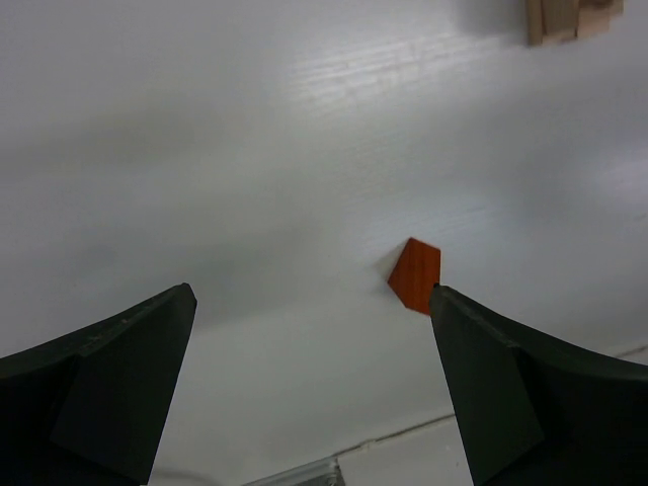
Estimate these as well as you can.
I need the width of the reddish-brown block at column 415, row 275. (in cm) Around 3.2 centimeters
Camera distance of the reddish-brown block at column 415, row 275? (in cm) Around 29.4 centimeters
